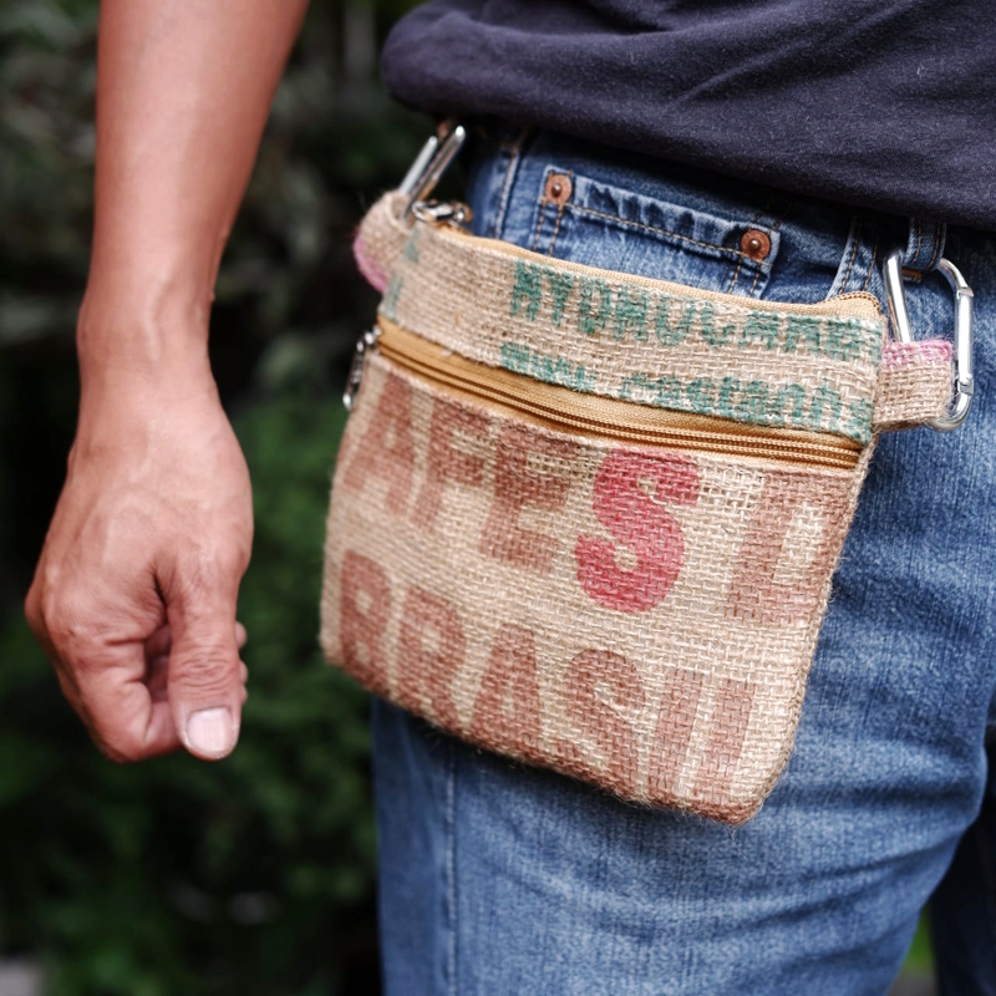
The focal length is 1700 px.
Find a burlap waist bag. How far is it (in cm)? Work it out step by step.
Pixel: (600, 509)
Endpoints: (351, 415), (829, 589)
Size in pixels = sqrt((829 - 351)^2 + (589 - 415)^2) = 509 px
Real size: about 17.7 cm
Distance from the camera = focal length * real size / size in pixels = 1700 * 17.7 / 509 = 59.1 cm
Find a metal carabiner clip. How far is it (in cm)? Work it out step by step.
Pixel: (960, 333)
Endpoints: (899, 249), (967, 415)
Size in pixels = sqrt((967 - 899)^2 + (415 - 249)^2) = 179 px
Real size: about 6.1 cm
Distance from the camera = focal length * real size / size in pixels = 1700 * 6.1 / 179 = 57.9 cm
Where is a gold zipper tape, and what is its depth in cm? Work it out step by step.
Pixel: (608, 408)
Endpoints: (380, 349), (854, 465)
Size in pixels = sqrt((854 - 380)^2 + (465 - 349)^2) = 488 px
Real size: about 17.0 cm
Distance from the camera = focal length * real size / size in pixels = 1700 * 17.0 / 488 = 59.2 cm
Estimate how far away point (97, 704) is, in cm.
64.5
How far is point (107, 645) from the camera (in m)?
0.64
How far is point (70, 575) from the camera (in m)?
0.63
